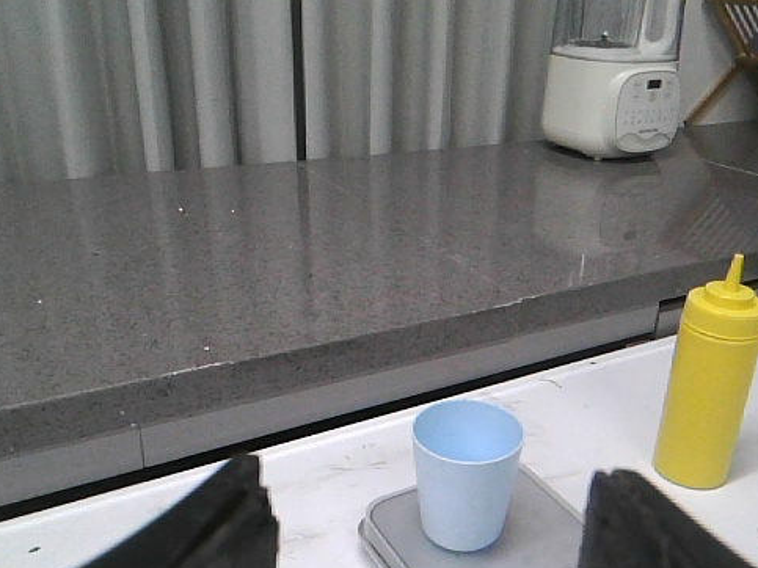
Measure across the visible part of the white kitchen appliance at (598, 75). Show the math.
Physical size: about 22.0 cm
Opposite edges: (548, 74), (678, 79)
Size in the image = sqrt((678 - 548)^2 + (79 - 74)^2) = 130 px
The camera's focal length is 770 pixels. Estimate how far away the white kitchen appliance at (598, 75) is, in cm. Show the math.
Depth = focal length * physical size / size in the image = 770 * 22.0 / 130 = 130.3 cm
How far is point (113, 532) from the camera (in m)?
0.586
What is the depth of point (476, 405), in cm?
54.0
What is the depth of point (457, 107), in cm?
140.8
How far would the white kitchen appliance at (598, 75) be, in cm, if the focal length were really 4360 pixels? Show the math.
Depth = focal length * physical size / size in the image = 4360 * 22.0 / 130 = 737.8 cm
